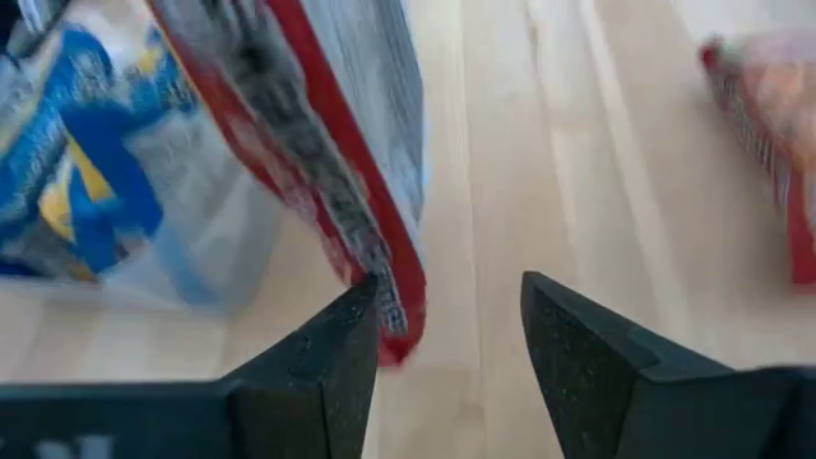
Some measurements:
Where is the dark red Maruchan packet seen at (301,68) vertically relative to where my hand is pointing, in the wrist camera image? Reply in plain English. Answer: In the tool frame, the dark red Maruchan packet seen at (301,68)'s up/down displacement from the approach line is 0.057 metres up.
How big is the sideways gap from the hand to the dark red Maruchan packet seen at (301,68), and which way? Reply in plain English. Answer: The arm's lateral step to align the jaws with the dark red Maruchan packet seen at (301,68) is 0.030 metres to the left.
